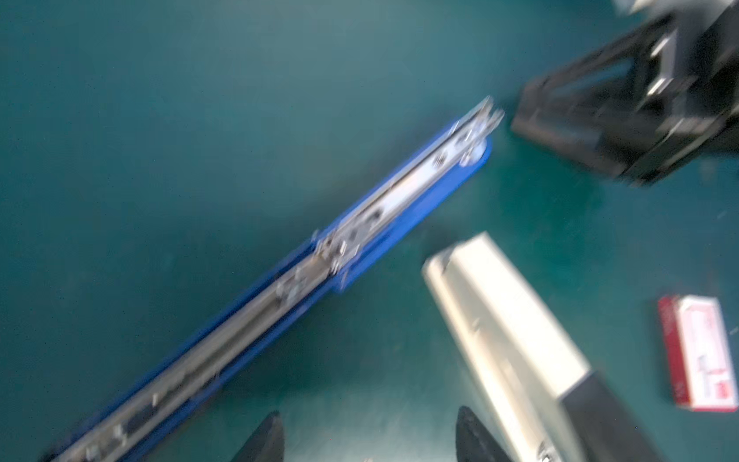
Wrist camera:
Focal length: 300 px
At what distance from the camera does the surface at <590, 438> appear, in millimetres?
121 mm or so.
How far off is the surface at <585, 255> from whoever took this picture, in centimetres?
That's 21.6 cm.
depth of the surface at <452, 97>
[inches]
It's 8.9 in away.
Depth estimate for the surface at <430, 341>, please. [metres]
Roughly 0.176 m from the viewpoint.
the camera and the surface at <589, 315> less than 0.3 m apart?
yes
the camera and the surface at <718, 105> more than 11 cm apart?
yes
